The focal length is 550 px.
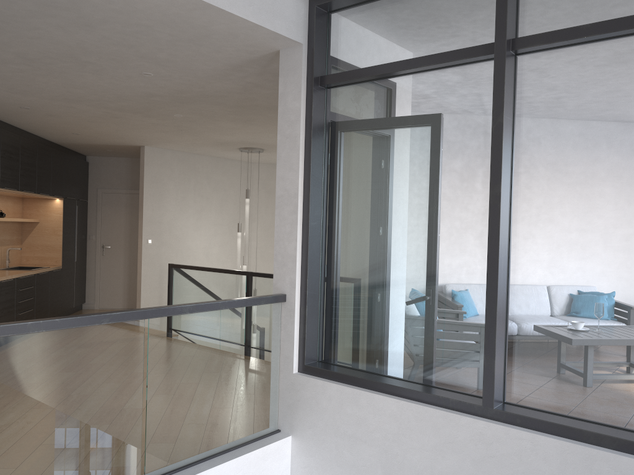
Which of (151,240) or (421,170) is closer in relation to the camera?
(421,170)

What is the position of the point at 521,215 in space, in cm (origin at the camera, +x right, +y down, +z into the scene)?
(103, -11, 278)

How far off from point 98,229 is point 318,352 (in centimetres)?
726

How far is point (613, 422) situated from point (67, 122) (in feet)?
20.4

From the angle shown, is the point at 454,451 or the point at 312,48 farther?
the point at 312,48

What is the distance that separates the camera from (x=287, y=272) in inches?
140

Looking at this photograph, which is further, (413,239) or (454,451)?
(413,239)

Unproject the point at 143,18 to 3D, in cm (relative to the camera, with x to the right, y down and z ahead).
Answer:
(-99, -125, 314)

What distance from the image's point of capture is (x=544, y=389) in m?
2.70

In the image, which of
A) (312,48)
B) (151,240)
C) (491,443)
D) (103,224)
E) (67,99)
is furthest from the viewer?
(103,224)

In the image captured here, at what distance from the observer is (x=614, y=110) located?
252 centimetres

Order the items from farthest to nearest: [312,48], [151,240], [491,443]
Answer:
[151,240], [312,48], [491,443]

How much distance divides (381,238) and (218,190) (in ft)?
21.0

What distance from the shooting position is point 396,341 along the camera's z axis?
10.6 ft

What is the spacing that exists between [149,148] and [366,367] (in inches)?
238

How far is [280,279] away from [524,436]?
1705 millimetres

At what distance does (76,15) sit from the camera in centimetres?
312

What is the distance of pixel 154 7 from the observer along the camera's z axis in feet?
9.72

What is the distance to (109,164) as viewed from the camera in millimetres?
9692

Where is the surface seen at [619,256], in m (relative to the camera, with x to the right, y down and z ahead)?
(1.38, 0.09, 2.50)

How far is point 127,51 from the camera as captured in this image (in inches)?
147

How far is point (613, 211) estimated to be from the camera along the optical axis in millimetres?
2515

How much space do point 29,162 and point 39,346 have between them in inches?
222
